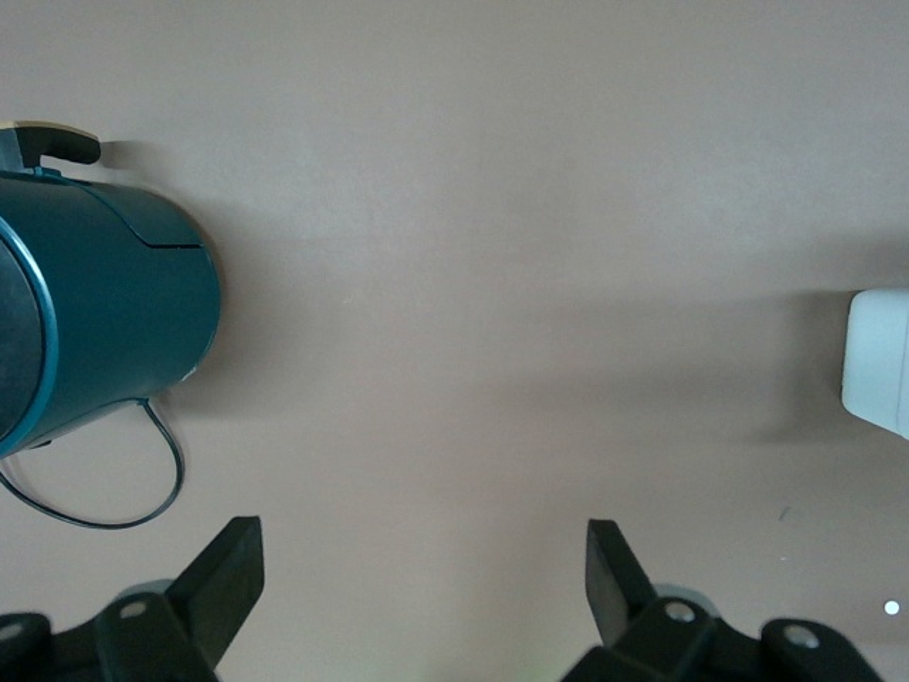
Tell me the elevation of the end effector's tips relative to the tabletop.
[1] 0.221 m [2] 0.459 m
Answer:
2
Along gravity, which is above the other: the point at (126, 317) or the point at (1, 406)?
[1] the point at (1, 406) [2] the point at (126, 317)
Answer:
1
